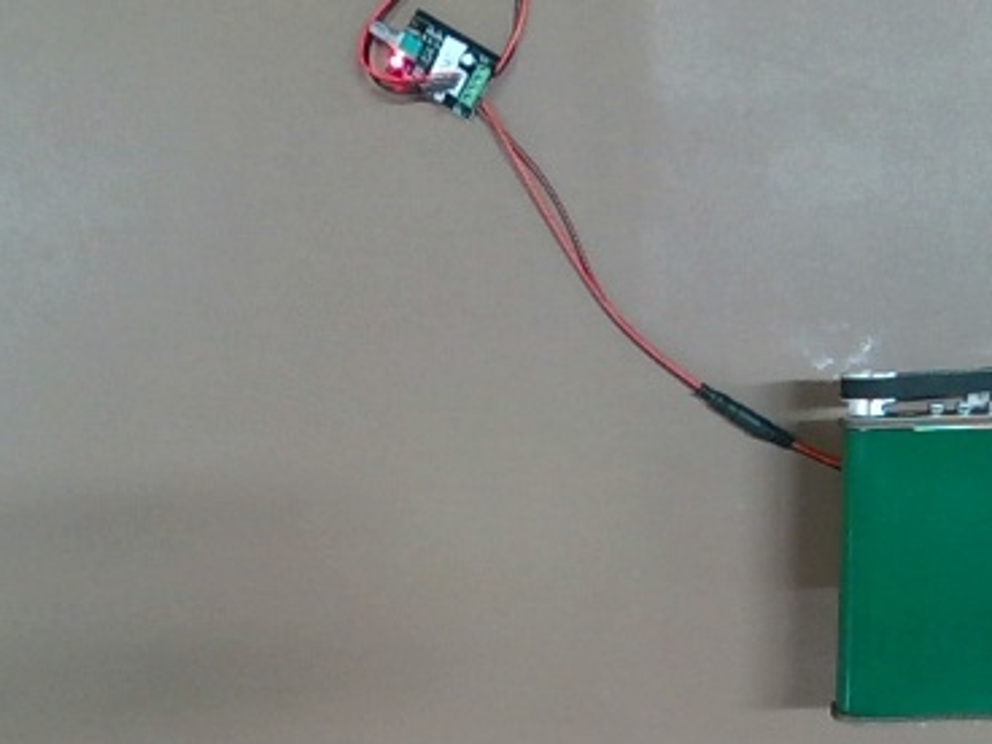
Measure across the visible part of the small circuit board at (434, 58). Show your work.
Physical span: about 4.9 cm
Edges: (400, 38), (483, 87)
Span in pixels = sqrt((483 - 400)^2 + (87 - 38)^2) = 96 px
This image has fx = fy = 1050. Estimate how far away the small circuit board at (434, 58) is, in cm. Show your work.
Depth = focal length * physical span / span in pixels = 1050 * 4.9 / 96 = 53.6 cm
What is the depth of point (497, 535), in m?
0.589
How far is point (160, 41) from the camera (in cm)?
53.8
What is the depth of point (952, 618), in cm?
52.3
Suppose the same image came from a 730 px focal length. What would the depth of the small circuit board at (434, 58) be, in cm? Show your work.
Depth = focal length * physical span / span in pixels = 730 * 4.9 / 96 = 37.3 cm
